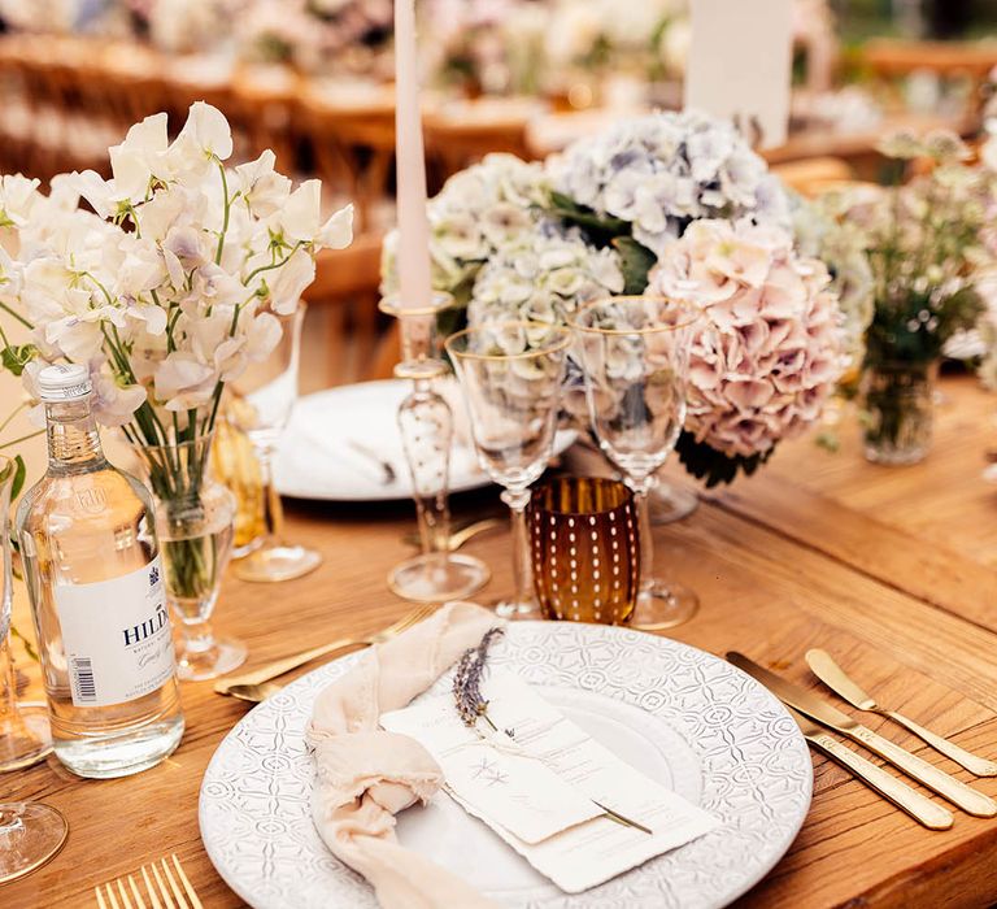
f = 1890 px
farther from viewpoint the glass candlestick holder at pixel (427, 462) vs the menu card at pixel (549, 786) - the glass candlestick holder
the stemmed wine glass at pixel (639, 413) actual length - 0.202 m
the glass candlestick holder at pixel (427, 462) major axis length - 0.193 m
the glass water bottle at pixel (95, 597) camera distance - 0.980 m
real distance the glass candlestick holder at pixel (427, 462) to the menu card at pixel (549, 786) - 0.345 m
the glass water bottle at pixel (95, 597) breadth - 0.069 m
